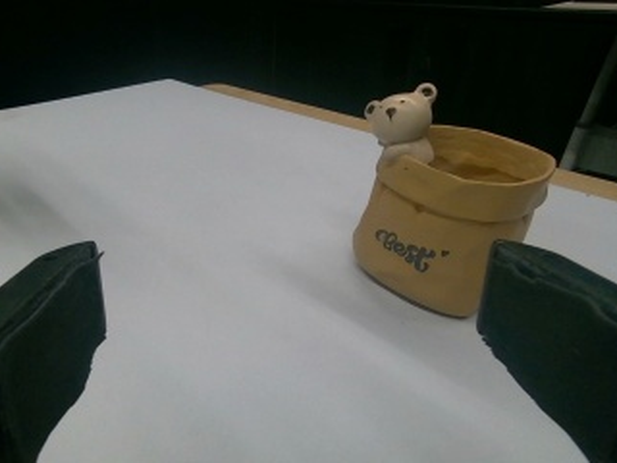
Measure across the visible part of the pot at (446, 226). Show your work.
True size ≈ 9.7 cm
Opposite edges: (379, 282), (471, 130)
Apparent size = √((471 − 379)² + (282 − 130)²) = 178 px
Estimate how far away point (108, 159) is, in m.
0.407
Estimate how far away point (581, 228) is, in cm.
29.5
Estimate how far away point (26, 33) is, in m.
1.067
